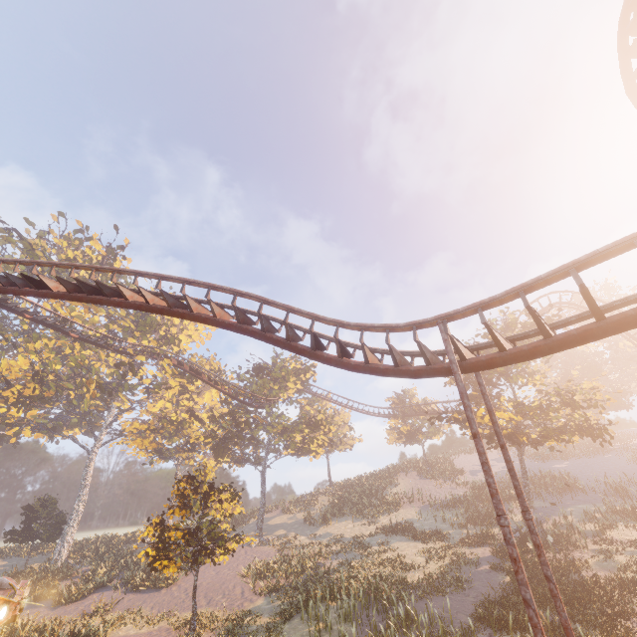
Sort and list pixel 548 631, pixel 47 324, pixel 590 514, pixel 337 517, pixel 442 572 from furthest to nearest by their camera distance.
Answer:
pixel 337 517, pixel 47 324, pixel 590 514, pixel 442 572, pixel 548 631

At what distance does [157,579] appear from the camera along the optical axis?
22.8 metres

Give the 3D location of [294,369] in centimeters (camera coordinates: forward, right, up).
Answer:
(4031, -309, -649)

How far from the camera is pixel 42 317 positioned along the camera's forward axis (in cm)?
2772

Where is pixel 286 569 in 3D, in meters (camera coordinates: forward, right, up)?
(22.94, -2.33, -18.10)

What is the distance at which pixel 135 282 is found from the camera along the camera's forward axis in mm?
10633

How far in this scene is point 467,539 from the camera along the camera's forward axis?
76.0 feet

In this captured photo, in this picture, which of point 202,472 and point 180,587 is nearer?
point 202,472

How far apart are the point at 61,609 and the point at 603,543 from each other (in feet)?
114

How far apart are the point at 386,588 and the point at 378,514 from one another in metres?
19.6

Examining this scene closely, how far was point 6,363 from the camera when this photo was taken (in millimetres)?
31031

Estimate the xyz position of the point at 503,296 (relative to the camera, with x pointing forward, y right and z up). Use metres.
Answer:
(6.63, 3.84, 0.47)

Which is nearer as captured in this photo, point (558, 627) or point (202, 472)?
point (558, 627)

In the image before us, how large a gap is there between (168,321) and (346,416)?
31.6 meters

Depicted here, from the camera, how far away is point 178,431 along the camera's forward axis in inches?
1663

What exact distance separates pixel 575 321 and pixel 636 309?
167cm

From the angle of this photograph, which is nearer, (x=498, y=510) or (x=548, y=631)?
(x=498, y=510)

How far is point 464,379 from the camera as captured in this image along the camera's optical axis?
28.4 metres

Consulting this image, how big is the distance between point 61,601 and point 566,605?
30.1m

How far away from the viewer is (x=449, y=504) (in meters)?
32.4

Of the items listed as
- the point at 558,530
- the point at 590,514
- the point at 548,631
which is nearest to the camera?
the point at 548,631

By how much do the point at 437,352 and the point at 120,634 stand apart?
74.7 feet

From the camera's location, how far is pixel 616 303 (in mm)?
6914
